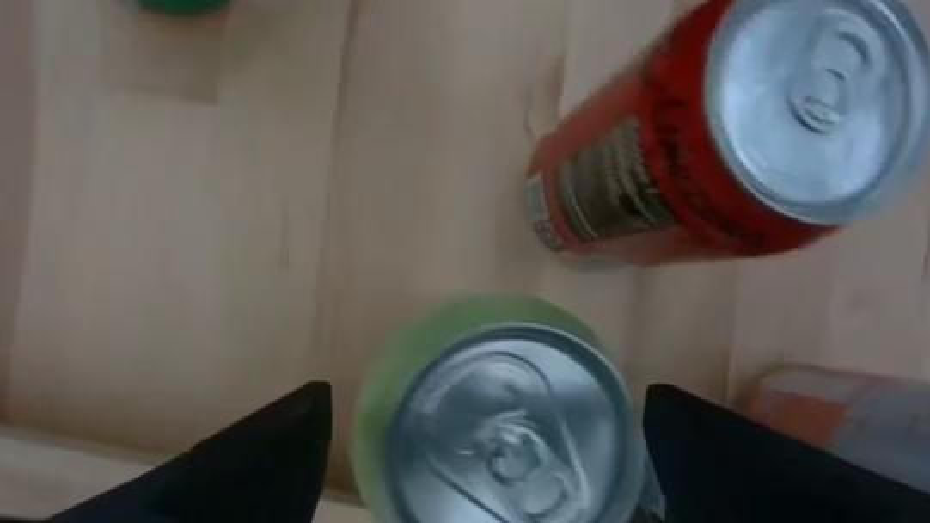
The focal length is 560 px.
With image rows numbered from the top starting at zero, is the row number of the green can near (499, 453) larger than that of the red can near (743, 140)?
Yes.
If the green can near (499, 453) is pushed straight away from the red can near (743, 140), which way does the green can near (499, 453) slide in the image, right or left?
Left.
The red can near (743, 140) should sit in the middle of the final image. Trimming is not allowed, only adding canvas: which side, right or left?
Right.
